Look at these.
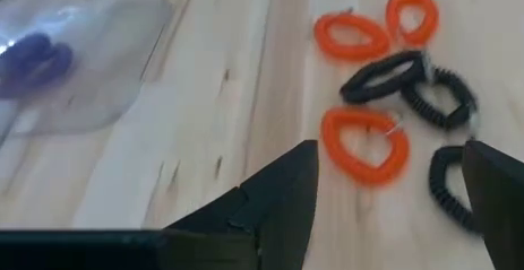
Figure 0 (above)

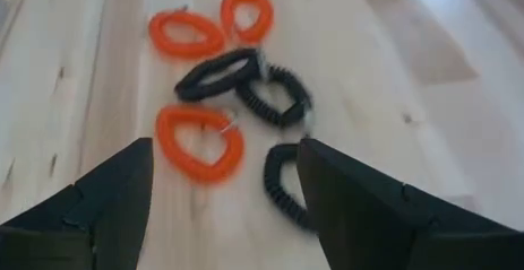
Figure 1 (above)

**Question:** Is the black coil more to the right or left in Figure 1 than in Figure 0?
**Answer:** Left.

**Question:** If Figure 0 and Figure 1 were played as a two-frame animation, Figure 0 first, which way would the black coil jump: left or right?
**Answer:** Left.

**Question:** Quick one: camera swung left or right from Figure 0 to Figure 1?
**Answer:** Right.

